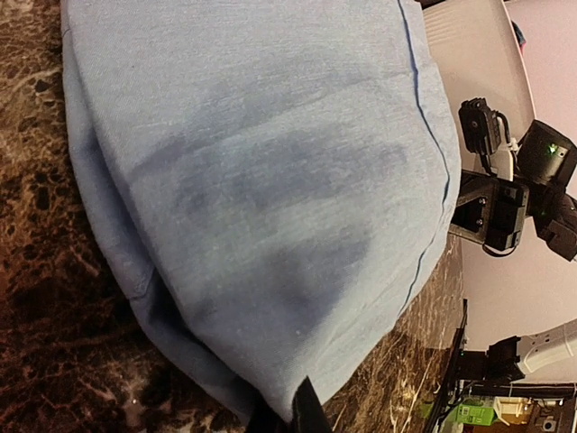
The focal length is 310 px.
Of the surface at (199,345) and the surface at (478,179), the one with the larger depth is the surface at (478,179).
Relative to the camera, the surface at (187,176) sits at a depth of 8.5cm.
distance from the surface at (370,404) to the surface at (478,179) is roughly 23.0cm
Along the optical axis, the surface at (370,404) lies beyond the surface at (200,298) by 12.0cm.
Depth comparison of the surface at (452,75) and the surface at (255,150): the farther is the surface at (452,75).
